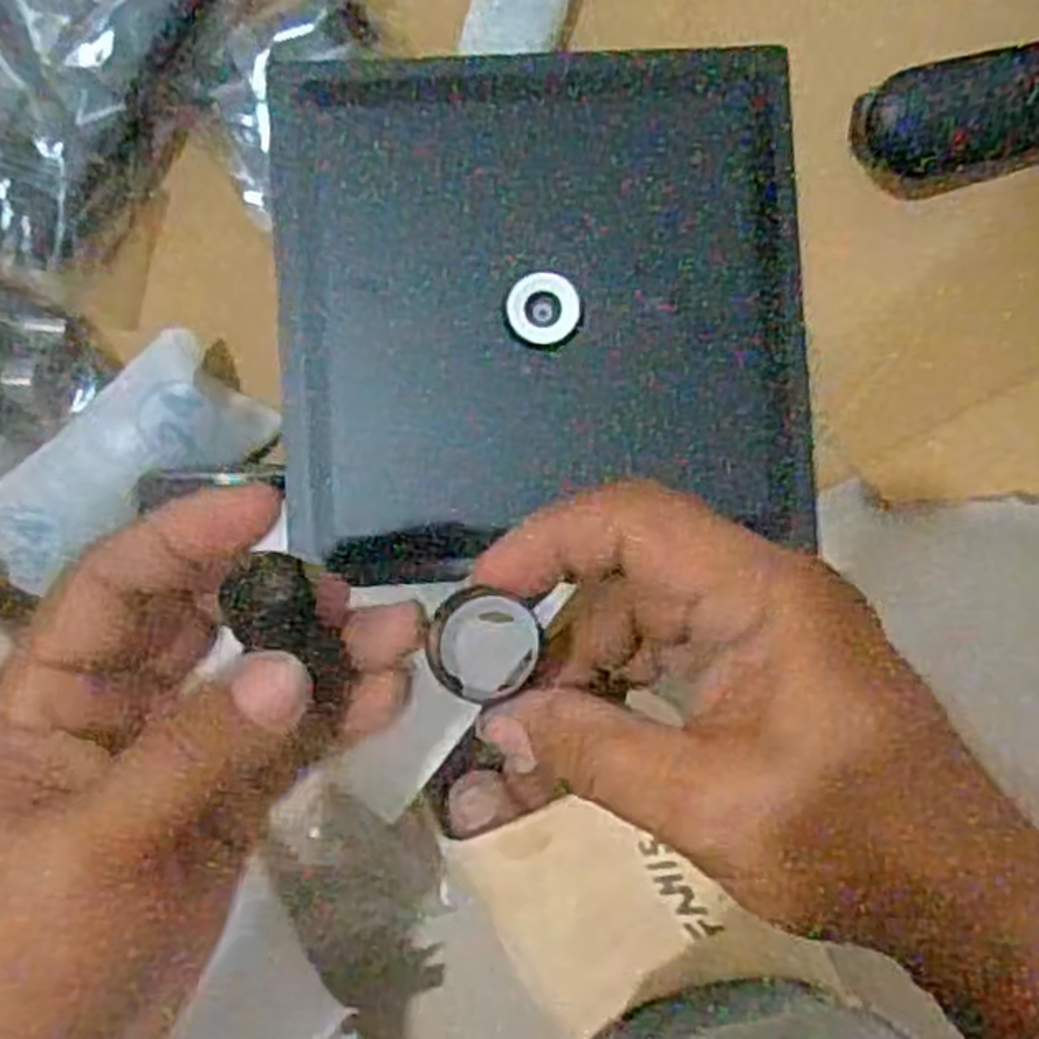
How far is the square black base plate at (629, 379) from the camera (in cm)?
40.8
